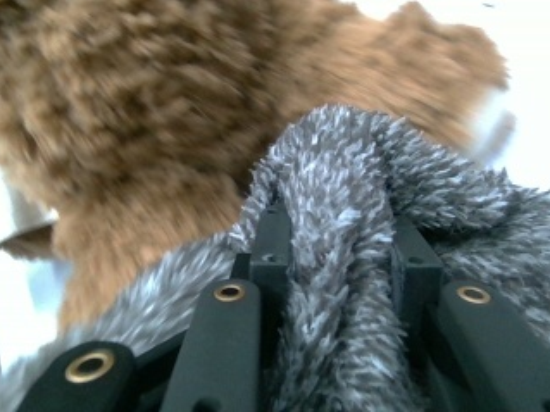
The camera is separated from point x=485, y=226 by 9.3 cm.
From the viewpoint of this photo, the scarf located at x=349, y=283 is 7.5 cm away.
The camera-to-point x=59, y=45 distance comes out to 11.8 cm.
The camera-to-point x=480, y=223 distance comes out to 9.3 cm.
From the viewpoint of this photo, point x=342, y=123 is 10.2 cm away.
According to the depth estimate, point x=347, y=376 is 6.3 cm from the camera.
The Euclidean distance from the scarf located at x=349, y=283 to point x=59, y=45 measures 11.3 cm.
